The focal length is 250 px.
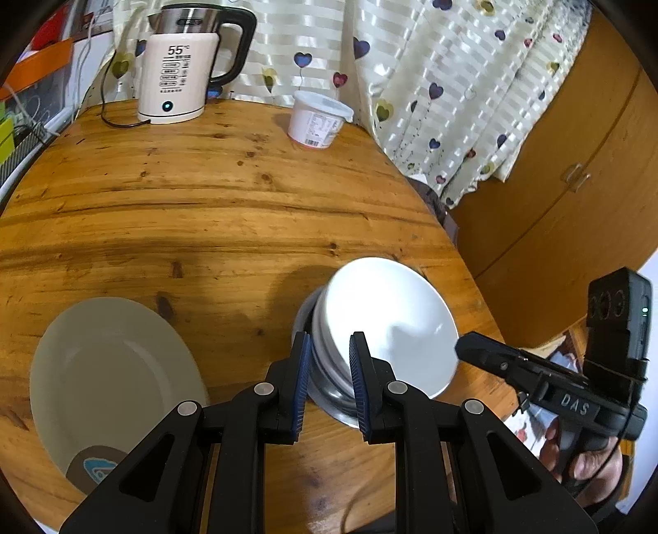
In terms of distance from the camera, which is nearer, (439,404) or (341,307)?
(439,404)

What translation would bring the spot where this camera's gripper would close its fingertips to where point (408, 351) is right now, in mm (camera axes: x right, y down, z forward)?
(57, 18, 34)

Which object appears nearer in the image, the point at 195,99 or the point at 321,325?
the point at 321,325

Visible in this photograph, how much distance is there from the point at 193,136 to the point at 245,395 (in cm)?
42.0

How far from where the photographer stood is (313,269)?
267 mm

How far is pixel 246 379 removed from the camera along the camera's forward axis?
7.00 inches

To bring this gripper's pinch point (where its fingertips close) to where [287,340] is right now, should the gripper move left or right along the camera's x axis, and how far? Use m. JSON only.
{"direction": "left", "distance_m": 0.034}

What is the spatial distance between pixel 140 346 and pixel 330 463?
0.17 meters

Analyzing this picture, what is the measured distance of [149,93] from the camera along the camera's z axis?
0.27 meters

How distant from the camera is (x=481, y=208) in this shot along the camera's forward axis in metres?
0.91

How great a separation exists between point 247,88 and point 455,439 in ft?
2.26

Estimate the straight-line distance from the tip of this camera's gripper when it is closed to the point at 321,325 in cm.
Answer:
1.8

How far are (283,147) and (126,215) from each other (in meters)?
0.29

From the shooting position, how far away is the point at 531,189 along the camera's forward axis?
2.287 feet

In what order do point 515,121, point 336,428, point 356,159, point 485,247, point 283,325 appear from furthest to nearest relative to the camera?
point 485,247
point 515,121
point 356,159
point 283,325
point 336,428

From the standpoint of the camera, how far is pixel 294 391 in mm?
80

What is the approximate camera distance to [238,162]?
12.88 inches

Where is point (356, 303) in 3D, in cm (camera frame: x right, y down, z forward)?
(2.0, 1.9, 16.8)

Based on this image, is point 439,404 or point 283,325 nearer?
point 439,404

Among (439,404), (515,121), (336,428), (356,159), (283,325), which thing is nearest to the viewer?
(439,404)

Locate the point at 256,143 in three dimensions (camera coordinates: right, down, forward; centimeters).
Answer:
(-12.1, -22.6, 37.6)

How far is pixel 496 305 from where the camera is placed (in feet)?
2.93

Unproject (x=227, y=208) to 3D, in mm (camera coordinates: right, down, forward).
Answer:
(-116, -78, 270)

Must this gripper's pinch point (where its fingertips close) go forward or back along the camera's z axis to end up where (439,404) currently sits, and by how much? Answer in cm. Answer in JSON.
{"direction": "back", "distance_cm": 5.8}

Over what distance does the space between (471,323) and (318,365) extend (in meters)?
0.27

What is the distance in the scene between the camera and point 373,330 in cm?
16.8

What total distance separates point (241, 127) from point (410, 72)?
1.623 feet
